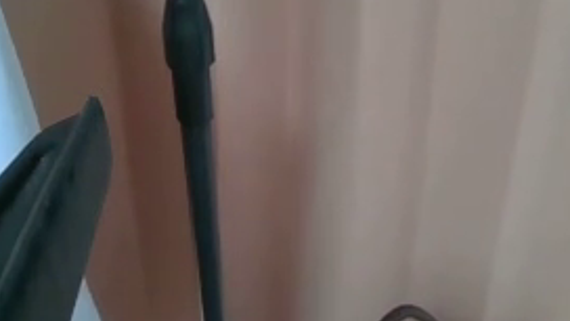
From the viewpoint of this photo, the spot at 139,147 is 77.5 centimetres away.
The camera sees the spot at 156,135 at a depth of 76.8 centimetres.
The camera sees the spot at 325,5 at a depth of 71.0 centimetres.
